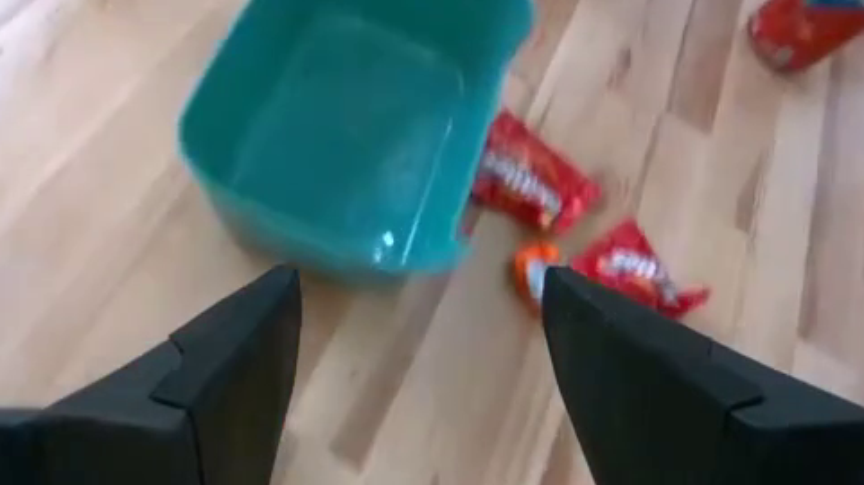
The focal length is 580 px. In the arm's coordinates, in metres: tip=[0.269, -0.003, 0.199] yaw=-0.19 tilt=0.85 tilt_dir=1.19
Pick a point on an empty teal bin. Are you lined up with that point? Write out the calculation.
Empty teal bin: at (343, 101)
Going straight down, the gripper lands at: (308, 425)
Error right in the image ≈ 0.011 m
Error up in the image ≈ 0.193 m
Image right, in the arm's axes = (cos(yaw), sin(yaw)) = (cos(-0.19), sin(-0.19)) = (0.982, -0.189)
Image up, in the arm's axes = (-sin(yaw), cos(yaw)) = (0.189, 0.982)
Move = error right × image right + error up × image up = 0.011 × (0.982, -0.189) + 0.193 × (0.189, 0.982) = (0.047, 0.187) m
Target = tip + move = (0.269, -0.003) + (0.047, 0.187) = (0.316, 0.184) m
Length of the move = √(0.047² + 0.187²) = 0.193 m
Lined up (within 0.02 m)? 0.193 ≥ 0.02, so no
